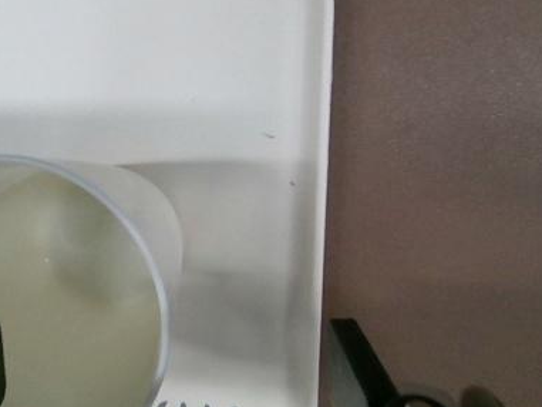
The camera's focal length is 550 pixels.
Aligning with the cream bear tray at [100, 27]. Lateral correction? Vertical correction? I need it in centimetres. Just 2.6 cm left and 9.2 cm up.
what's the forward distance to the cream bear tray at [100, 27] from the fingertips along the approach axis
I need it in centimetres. Close to 5.3 cm.
